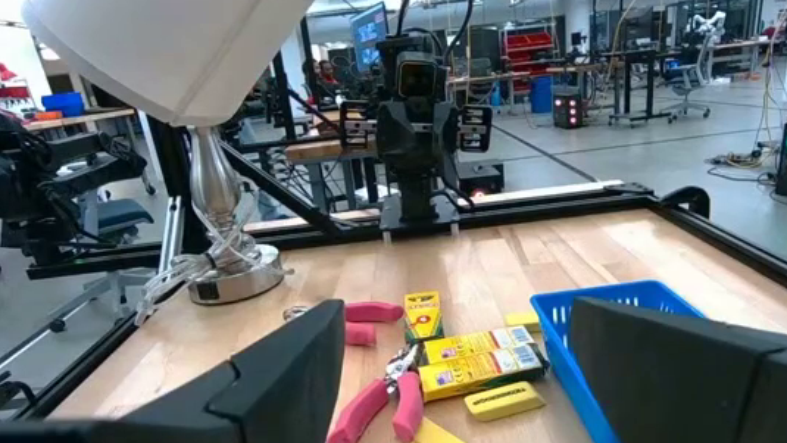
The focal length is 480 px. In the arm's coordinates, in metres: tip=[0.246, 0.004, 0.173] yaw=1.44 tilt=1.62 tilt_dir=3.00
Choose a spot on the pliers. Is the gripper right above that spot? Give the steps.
Pliers: at (399, 380)
Where the gripper would land: below the picture
Offset right in the picture ≈ -0.047 m
Offset up in the picture ≈ 0.234 m
Picture right, in the arm's axes = (cos(yaw), sin(yaw)) = (cos(1.44), sin(1.44)) = (0.130, 0.991)
Picture up, in the arm's axes = (-sin(yaw), cos(yaw)) = (-0.991, 0.130)
Move = offset right × picture right + offset up × picture up = -0.047 × (0.130, 0.991) + 0.234 × (-0.991, 0.130) = (-0.238, -0.016) m
Target = tip + move = (0.246, 0.004) + (-0.238, -0.016) = (0.008, -0.012) m
Length of the move = √((-0.238)² + (-0.016)²) = 0.239 m
Lined up (within 0.02 m)? 0.239 ≥ 0.02, so no
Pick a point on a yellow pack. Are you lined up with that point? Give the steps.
Yellow pack: at (444, 349)
Where the gripper would land: below the picture
Offset right in the picture ≈ -0.008 m
Offset up in the picture ≈ 0.282 m
Picture right, in the arm's axes = (cos(yaw), sin(yaw)) = (cos(1.44), sin(1.44)) = (0.130, 0.991)
Picture up, in the arm's axes = (-sin(yaw), cos(yaw)) = (-0.991, 0.130)
Move = offset right × picture right + offset up × picture up = -0.008 × (0.130, 0.991) + 0.282 × (-0.991, 0.130) = (-0.281, 0.029) m
Target = tip + move = (0.246, 0.004) + (-0.281, 0.029) = (-0.035, 0.033) m
Length of the move = √((-0.281)² + 0.029²) = 0.282 m
Lined up (within 0.02 m)? 0.282 ≥ 0.02, so no
